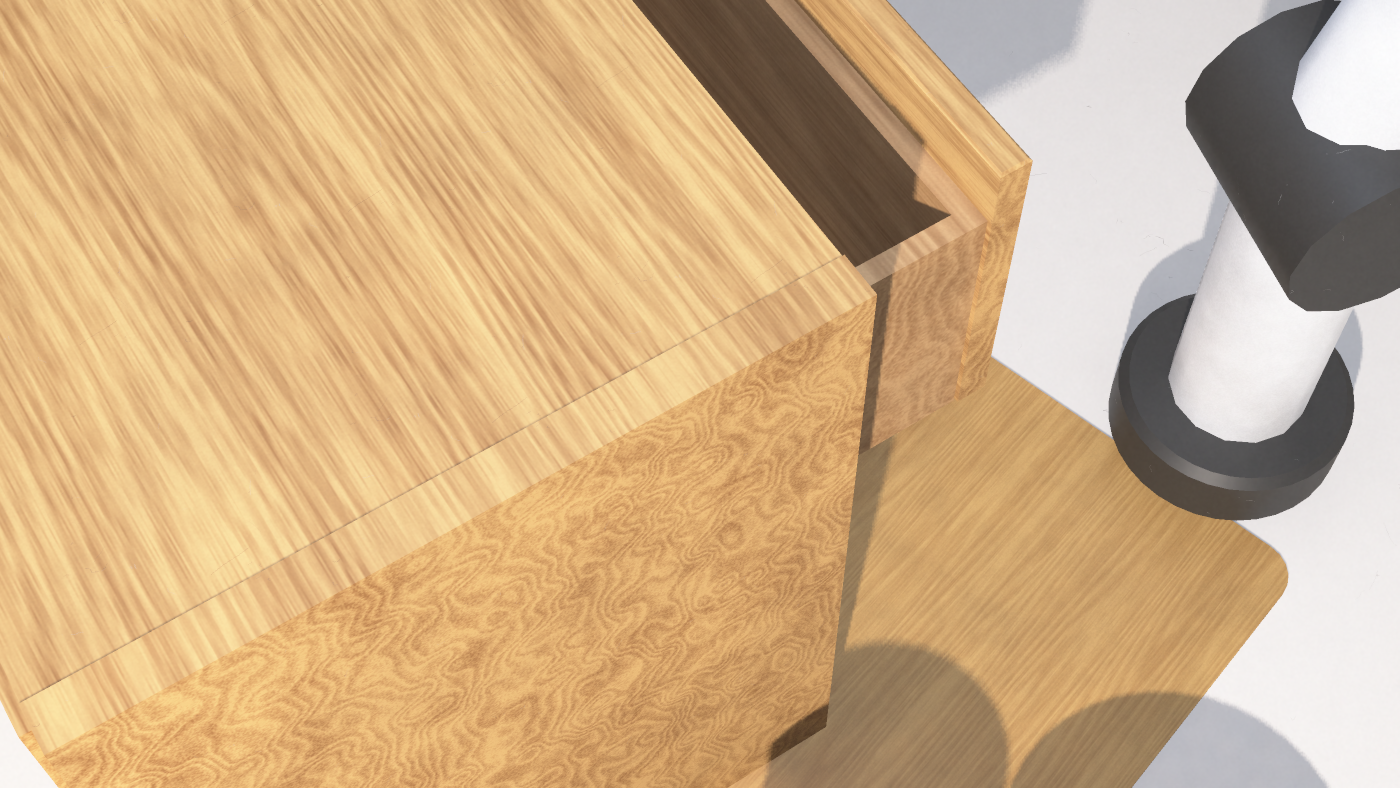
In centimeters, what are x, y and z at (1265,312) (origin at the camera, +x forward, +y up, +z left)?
(79.1, 3.1, -21.8)

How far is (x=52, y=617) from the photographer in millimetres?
522

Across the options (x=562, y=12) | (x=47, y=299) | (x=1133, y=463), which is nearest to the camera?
(x=47, y=299)

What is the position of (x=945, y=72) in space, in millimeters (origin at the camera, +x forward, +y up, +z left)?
(633, 99, -76)

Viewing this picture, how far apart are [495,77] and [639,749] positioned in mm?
259

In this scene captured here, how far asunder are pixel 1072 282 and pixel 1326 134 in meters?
0.25

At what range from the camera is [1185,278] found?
0.96 m

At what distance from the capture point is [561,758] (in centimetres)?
70.2

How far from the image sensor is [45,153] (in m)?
0.60

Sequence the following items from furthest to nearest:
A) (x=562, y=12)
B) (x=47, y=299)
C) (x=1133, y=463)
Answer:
(x=1133, y=463)
(x=562, y=12)
(x=47, y=299)

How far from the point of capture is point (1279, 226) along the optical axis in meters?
0.72

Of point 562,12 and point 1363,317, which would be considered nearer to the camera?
point 562,12

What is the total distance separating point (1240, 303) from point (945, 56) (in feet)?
0.92

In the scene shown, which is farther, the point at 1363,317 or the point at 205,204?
the point at 1363,317

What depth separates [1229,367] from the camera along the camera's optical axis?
2.726 ft

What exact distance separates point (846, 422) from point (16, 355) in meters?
0.24

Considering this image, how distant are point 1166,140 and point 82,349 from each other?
0.60 metres

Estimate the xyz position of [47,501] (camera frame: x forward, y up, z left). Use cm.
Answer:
(53.9, -2.8, 17.1)

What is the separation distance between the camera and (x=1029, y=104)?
101.1 centimetres

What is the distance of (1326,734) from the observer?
84.2cm

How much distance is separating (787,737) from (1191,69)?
41.5cm

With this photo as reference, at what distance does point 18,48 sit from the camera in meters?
0.62

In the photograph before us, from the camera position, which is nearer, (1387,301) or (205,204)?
(205,204)
